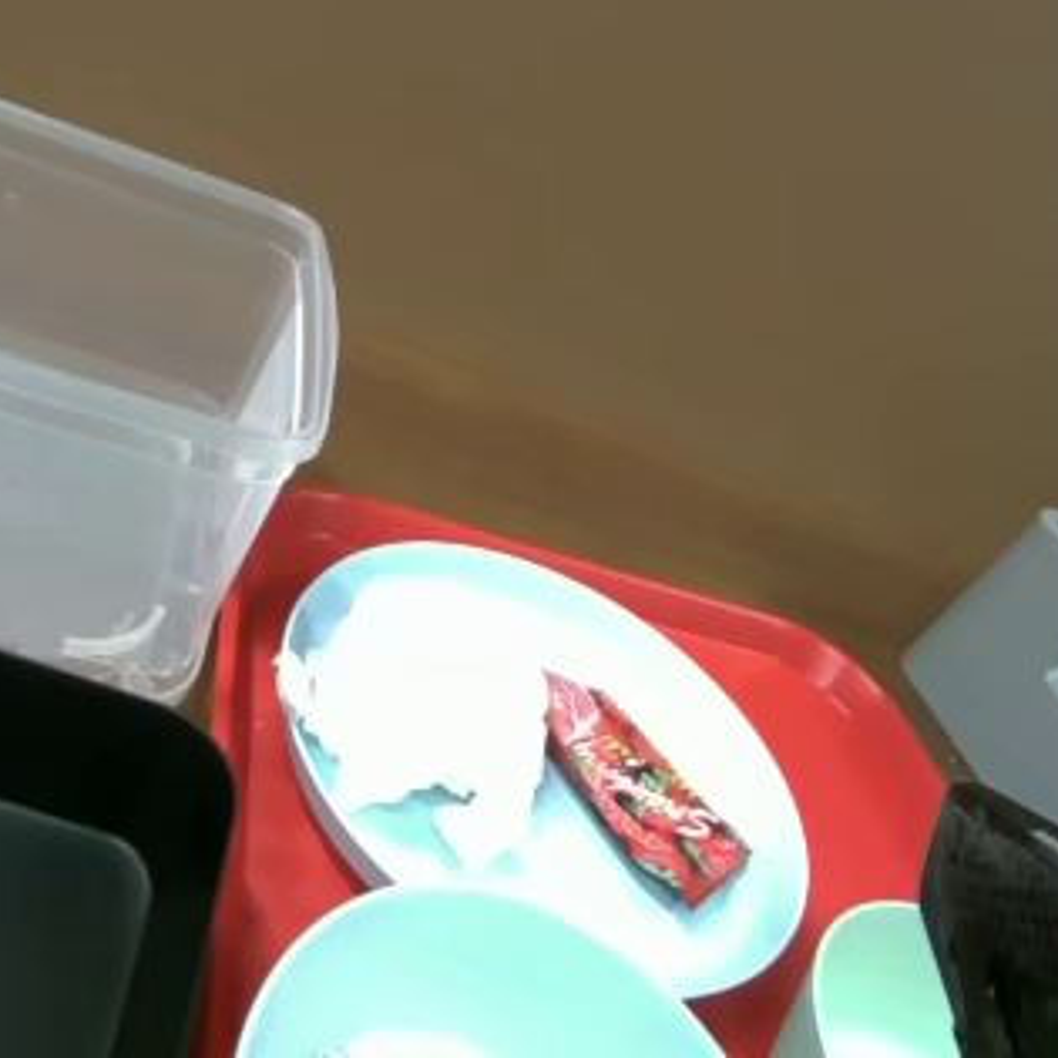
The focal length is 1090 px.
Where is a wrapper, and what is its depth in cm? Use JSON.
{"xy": [649, 790], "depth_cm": 36.5}
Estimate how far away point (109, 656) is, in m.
0.330
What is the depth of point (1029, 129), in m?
0.567
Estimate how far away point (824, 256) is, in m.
0.599
